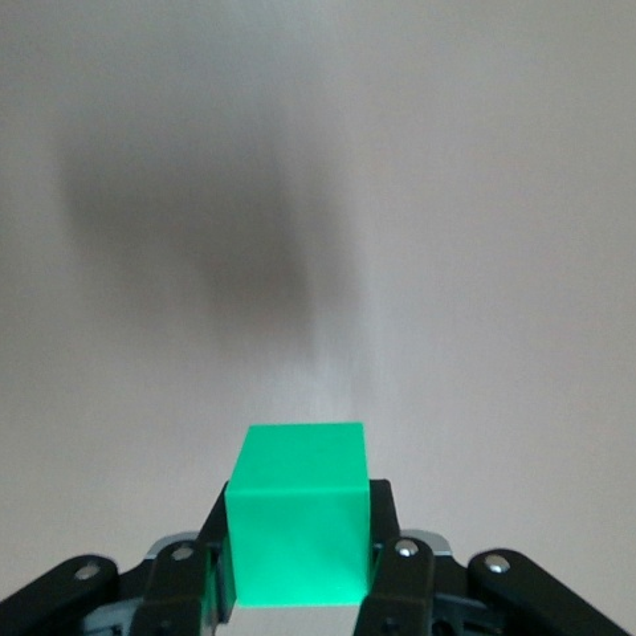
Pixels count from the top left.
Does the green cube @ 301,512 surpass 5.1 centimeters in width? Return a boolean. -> False
